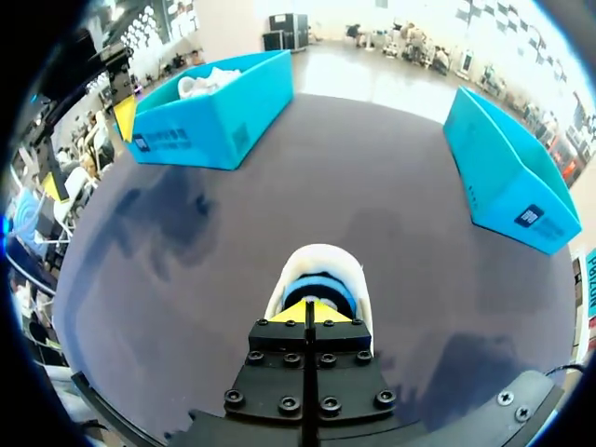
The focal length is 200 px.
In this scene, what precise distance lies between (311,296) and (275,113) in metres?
0.40

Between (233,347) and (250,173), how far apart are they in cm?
25.2

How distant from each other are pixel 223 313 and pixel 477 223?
395 millimetres

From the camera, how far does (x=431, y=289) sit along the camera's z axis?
203mm

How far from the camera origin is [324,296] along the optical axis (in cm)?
10.7

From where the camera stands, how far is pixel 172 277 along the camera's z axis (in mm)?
215

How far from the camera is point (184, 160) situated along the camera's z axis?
1.000 feet

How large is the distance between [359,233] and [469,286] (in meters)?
0.18

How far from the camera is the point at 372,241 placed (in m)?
0.24

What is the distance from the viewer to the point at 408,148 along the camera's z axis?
330 millimetres

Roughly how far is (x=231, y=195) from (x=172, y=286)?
0.16m

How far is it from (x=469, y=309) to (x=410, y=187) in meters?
0.21

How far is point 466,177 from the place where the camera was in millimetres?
275

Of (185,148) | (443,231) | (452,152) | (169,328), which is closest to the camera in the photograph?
(169,328)

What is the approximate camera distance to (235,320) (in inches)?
7.56

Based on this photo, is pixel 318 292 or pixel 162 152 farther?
pixel 162 152

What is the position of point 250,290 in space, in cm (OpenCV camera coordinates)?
(-7.0, 7.0, 21.0)

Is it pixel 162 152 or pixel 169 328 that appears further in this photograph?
pixel 162 152

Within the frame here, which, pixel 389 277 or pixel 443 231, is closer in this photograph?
pixel 389 277

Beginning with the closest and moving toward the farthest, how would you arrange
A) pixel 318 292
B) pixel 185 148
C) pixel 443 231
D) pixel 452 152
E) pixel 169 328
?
pixel 318 292 < pixel 169 328 < pixel 443 231 < pixel 185 148 < pixel 452 152

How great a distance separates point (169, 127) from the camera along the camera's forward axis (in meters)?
0.23

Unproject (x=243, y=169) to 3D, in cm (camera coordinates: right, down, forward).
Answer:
(-11.3, -10.0, 30.4)

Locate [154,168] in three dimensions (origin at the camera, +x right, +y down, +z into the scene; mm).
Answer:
(-364, -142, 331)
